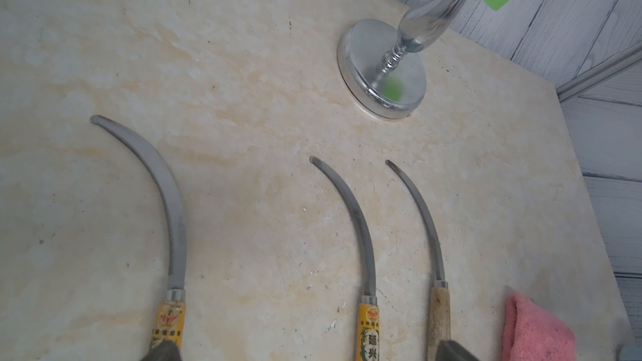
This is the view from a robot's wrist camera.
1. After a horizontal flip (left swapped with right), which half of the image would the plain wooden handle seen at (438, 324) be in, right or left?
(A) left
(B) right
(A) left
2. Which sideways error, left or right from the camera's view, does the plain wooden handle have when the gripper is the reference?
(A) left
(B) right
(B) right
